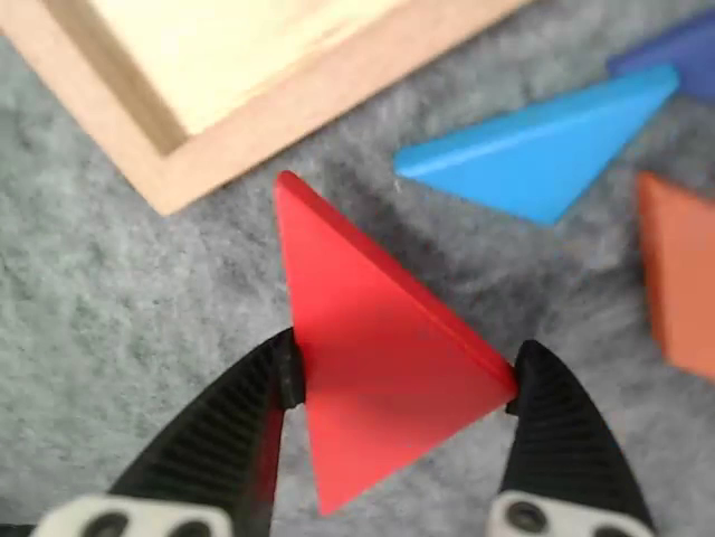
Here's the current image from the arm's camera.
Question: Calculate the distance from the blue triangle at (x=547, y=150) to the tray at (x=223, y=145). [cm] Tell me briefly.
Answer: As the crow flies, the blue triangle at (x=547, y=150) to the tray at (x=223, y=145) is 6.1 centimeters.

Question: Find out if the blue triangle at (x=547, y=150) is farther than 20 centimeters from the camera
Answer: nope

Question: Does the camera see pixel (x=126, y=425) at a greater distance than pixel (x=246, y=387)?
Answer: yep

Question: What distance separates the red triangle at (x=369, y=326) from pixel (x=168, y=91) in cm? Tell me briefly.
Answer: The real-world distance between the red triangle at (x=369, y=326) and pixel (x=168, y=91) is approximately 6.2 centimeters.

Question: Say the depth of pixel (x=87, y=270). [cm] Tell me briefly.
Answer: Pixel (x=87, y=270) lies at roughly 12.6 centimeters from the camera.

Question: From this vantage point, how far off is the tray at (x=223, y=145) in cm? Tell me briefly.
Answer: Along the camera's viewing axis, the tray at (x=223, y=145) is 9.7 centimeters out.

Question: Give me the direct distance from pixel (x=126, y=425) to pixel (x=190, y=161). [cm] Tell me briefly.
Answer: Taking depth into account, pixel (x=126, y=425) and pixel (x=190, y=161) are 9.7 centimeters apart.

